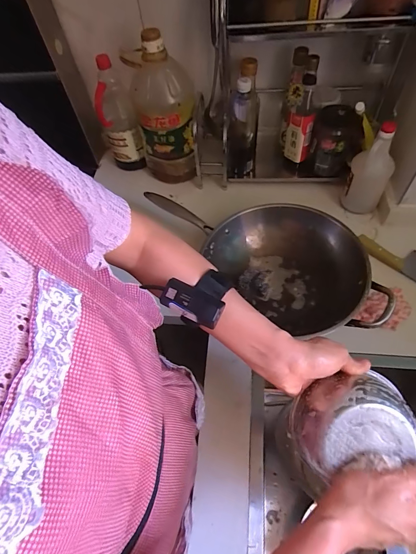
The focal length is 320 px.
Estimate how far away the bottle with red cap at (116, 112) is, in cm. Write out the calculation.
Edge pixels: (96, 55), (134, 170)
Physical span ≈ 32.1 cm
Span in the image = √((134 − 96)² + (170 − 55)²) = 121 px
Depth = focal length × physical span / span in the image = 320 × 32.1 / 121 = 84.9 cm
